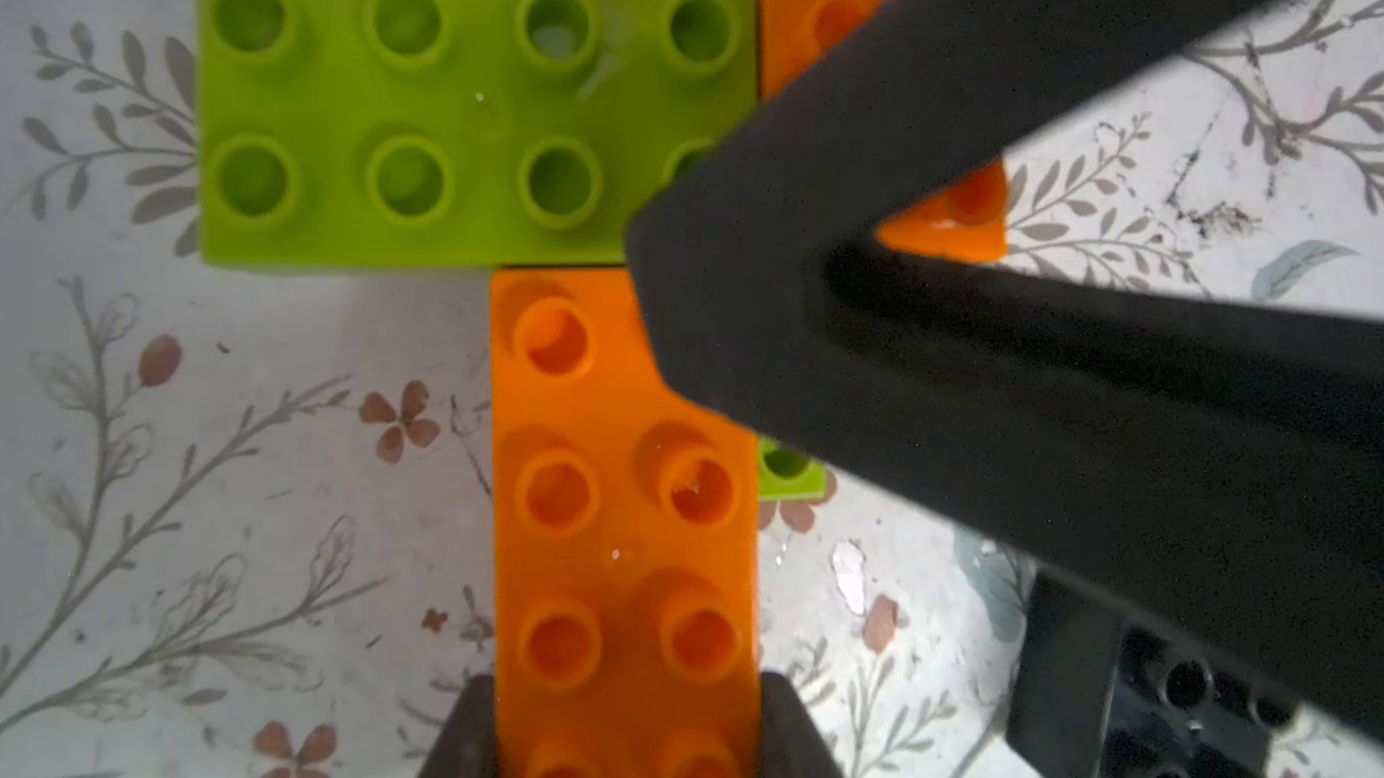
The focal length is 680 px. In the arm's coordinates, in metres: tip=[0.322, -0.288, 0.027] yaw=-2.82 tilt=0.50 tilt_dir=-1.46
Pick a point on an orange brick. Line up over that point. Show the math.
Orange brick: pixel (622, 544)
Spot straight below the gripper: (638, 708)
Gap right in the image ~ -0.004 m
Gap up in the image ~ 0.027 m
Image right, in the arm's axes = (cos(yaw), sin(yaw)) = (cos(-2.82), sin(-2.82)) = (-0.949, -0.316)
Image up, in the arm's axes = (-sin(yaw), cos(yaw)) = (0.316, -0.949)
Move = gap right * image right + gap up * image up = -0.004 * (-0.949, -0.316) + 0.027 * (0.316, -0.949) = (0.012, -0.024) m
Goal = tip + move = (0.322, -0.288) + (0.012, -0.024) = (0.334, -0.312) m
Length of the move = sqrt(0.012**2 + (-0.024)**2) = 0.027 m
Already lined up (within 0.02 m)? 0.027 >= 0.02, so no
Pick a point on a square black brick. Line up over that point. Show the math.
Square black brick: pixel (1155, 733)
Spot straight below the gripper: (638, 708)
Gap right in the image ~ 0.082 m
Gap up in the image ~ -0.010 m
Image right, in the arm's axes = (cos(yaw), sin(yaw)) = (cos(-2.82), sin(-2.82)) = (-0.949, -0.316)
Image up, in the arm's axes = (-sin(yaw), cos(yaw)) = (0.316, -0.949)
Move = gap right * image right + gap up * image up = 0.082 * (-0.949, -0.316) + (-0.010) * (0.316, -0.949) = (-0.081, -0.016) m
Goal = tip + move = (0.322, -0.288) + (-0.081, -0.016) = (0.241, -0.304) m
Length of the move = sqrt((-0.081)**2 + (-0.016)**2) = 0.083 m
Already lined up (within 0.02 m)? 0.083 >= 0.02, so no
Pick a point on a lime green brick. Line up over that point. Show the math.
Lime green brick: pixel (470, 118)
Spot straight below the gripper: (638, 708)
Gap right in the image ~ -0.022 m
Gap up in the image ~ 0.071 m
Image right, in the arm's axes = (cos(yaw), sin(yaw)) = (cos(-2.82), sin(-2.82)) = (-0.949, -0.316)
Image up, in the arm's axes = (-sin(yaw), cos(yaw)) = (0.316, -0.949)
Move = gap right * image right + gap up * image up = -0.022 * (-0.949, -0.316) + 0.071 * (0.316, -0.949) = (0.043, -0.060) m
Goal = tip + move = (0.322, -0.288) + (0.043, -0.060) = (0.365, -0.348) m
Length of the move = sqrt(0.043**2 + (-0.060)**2) = 0.074 m
Already lined up (within 0.02 m)? 0.074 >= 0.02, so no
